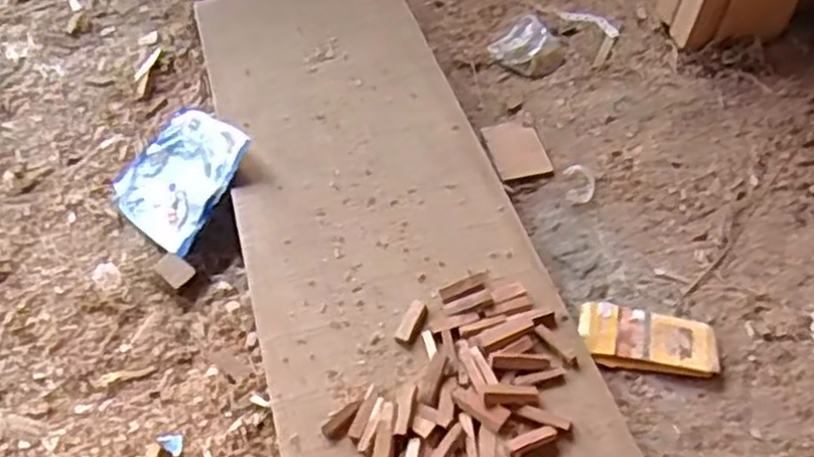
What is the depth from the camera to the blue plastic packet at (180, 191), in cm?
93.4
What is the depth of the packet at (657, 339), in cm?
74.3
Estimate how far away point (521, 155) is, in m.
0.945
